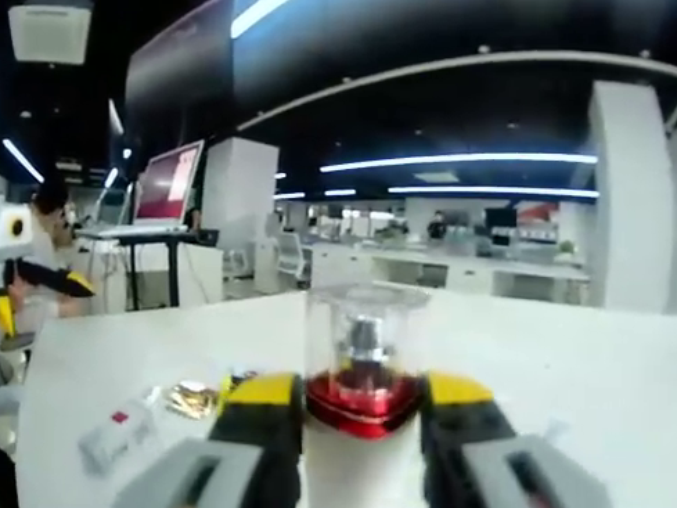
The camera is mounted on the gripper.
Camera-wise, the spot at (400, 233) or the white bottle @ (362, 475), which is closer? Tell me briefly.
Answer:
The white bottle @ (362, 475), by the look of it.
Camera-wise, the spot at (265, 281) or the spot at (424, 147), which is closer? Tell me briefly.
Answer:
The spot at (265, 281), by the look of it.
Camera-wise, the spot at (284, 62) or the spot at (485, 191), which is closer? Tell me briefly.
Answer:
The spot at (284, 62), by the look of it.
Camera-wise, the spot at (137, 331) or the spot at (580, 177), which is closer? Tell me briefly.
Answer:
The spot at (137, 331), by the look of it.
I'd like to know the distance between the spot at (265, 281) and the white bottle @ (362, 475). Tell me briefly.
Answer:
About 13.0 feet.
